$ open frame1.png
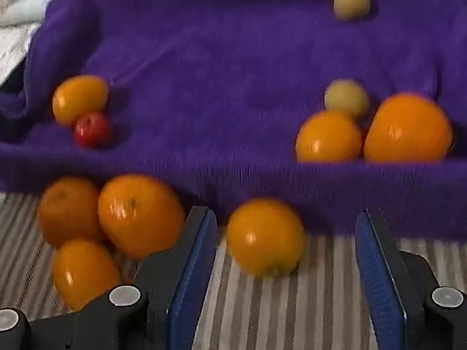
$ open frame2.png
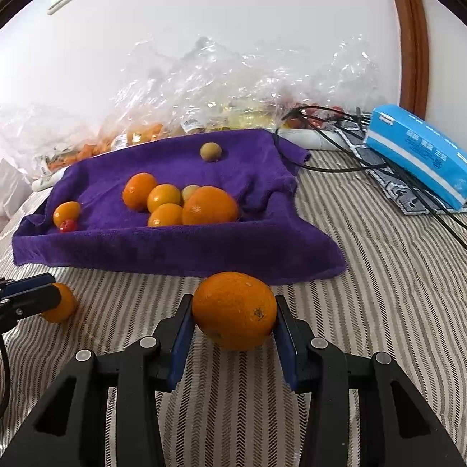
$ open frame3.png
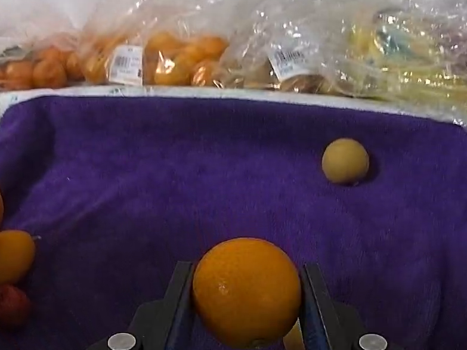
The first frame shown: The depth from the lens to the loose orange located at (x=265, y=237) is 16.5 cm.
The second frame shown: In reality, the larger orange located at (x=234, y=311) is 4.1 cm wide.
